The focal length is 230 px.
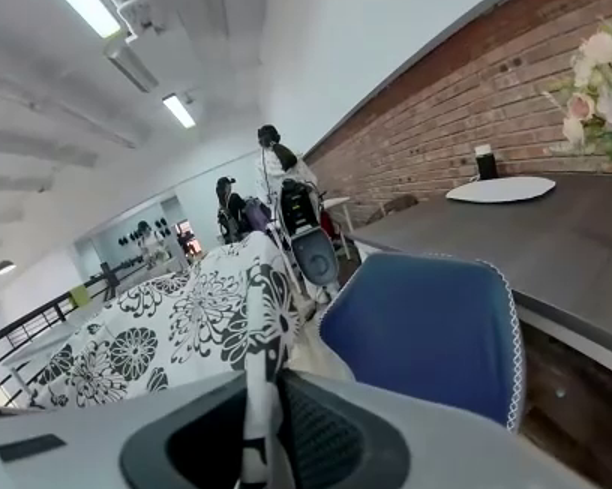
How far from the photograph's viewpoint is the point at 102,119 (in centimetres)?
254.5

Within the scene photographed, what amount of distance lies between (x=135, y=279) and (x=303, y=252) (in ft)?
9.598

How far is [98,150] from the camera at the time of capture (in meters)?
3.512

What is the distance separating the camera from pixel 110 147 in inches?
144.58

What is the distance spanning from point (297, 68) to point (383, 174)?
4.618ft

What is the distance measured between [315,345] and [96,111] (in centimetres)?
427.6

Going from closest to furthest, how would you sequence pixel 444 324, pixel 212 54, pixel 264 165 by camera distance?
pixel 444 324, pixel 264 165, pixel 212 54

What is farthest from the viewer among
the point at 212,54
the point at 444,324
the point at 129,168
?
the point at 129,168

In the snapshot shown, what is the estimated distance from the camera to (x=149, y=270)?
297.4 centimetres

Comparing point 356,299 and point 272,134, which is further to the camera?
point 272,134

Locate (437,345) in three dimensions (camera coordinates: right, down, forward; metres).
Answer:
(0.213, 0.156, 0.326)

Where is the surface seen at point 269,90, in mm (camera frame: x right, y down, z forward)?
(-502, -2394, 3159)

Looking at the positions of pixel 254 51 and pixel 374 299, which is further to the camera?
pixel 254 51

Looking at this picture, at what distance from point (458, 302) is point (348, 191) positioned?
242.6cm

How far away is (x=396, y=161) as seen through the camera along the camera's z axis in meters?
1.622

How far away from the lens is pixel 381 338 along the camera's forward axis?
0.437 m

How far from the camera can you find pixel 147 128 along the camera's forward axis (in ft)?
12.001

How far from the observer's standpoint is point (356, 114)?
1.803 metres

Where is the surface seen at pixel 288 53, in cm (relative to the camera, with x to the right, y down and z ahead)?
(-11.4, -199.3, 200.2)

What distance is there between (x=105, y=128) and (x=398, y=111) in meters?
4.162

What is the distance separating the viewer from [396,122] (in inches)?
56.16

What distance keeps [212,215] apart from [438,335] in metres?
4.763

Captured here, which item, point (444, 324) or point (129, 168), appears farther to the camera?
point (129, 168)
